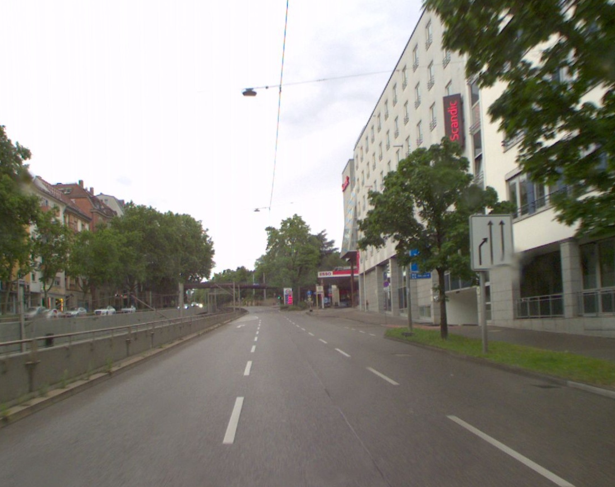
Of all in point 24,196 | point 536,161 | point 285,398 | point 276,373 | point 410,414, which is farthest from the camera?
point 24,196

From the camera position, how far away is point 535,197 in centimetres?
2440

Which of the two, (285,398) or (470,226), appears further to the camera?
(470,226)

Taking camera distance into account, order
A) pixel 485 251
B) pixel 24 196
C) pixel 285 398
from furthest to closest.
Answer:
pixel 24 196
pixel 485 251
pixel 285 398

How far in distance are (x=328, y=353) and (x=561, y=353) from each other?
627 centimetres

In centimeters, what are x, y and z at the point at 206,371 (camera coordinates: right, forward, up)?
(-239, 1229, -297)

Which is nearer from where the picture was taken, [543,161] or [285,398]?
[285,398]

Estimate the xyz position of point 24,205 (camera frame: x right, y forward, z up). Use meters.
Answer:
(-22.96, 43.04, 2.92)

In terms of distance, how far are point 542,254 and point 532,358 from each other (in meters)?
16.0

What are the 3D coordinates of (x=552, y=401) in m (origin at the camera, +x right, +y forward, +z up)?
(3.63, 8.08, -2.34)

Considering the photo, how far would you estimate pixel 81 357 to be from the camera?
37.2 ft

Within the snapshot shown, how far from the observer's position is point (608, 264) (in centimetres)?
2310

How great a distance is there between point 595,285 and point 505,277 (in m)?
4.40

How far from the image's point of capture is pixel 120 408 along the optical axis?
304 inches

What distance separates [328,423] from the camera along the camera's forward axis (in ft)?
21.9

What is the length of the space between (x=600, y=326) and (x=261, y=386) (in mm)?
14821

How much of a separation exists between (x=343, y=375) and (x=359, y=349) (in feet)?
20.9

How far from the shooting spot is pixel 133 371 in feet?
40.8

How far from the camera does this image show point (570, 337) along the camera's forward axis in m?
18.8

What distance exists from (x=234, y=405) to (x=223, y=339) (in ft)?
53.1

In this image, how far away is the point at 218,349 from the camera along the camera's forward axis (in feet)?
59.7

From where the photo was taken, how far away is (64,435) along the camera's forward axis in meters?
6.07

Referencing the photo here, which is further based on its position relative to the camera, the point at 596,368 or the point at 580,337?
the point at 580,337
